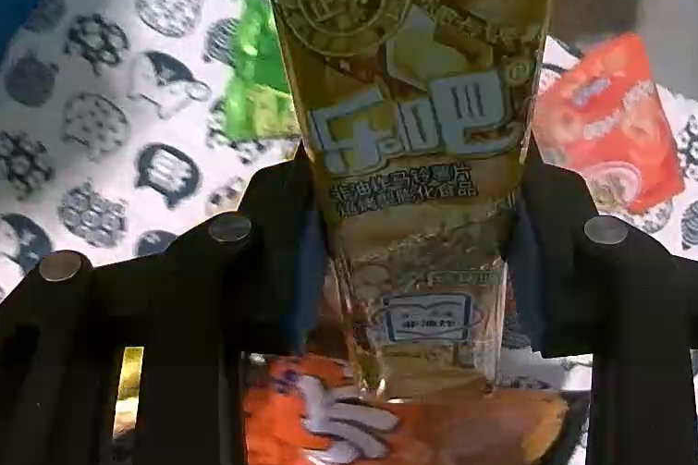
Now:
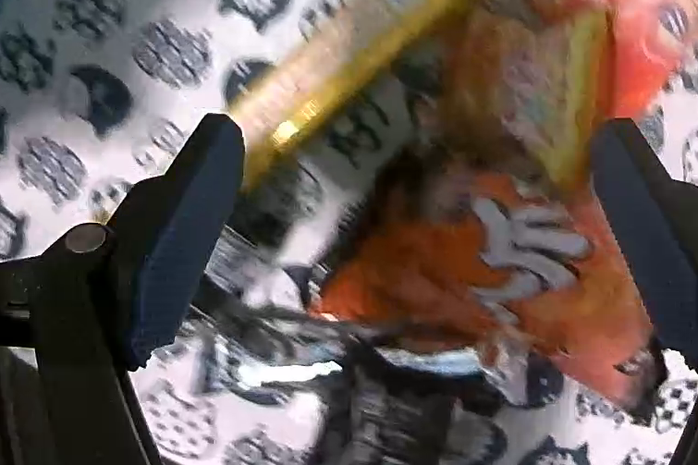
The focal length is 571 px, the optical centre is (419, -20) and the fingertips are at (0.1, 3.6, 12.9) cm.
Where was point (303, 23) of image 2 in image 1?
[209, 204]
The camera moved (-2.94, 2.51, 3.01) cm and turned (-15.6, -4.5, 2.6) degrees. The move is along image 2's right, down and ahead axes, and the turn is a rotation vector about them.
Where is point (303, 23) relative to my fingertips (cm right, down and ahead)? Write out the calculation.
In image 1: (209, 204)
Lens distortion: too large to triangulate
Depth ≈ 28.2 cm
Right of the camera = (x - centre x) * depth / focal length = (303 - 419) * 28.2 / 571 = -5.7 cm
Down from the camera = (y - centre y) * depth / focal length = (23 - (-20)) * 28.2 / 571 = 2.1 cm
From the fingertips = (right, down, depth) - fingertips = (-5.7, 2.1, 28.2) - (0.1, 3.6, 12.9) = (-5.8, -1.5, 15.3) cm
Would the fingertips close on that exact spot? no
